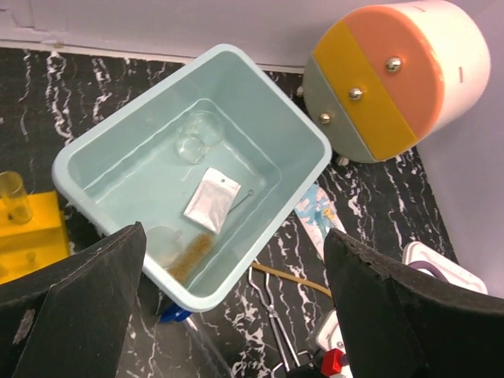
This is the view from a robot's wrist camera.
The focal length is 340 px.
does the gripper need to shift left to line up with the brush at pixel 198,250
Yep

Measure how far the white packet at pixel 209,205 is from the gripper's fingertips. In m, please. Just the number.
0.365

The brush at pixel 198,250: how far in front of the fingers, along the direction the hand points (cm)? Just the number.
16.3

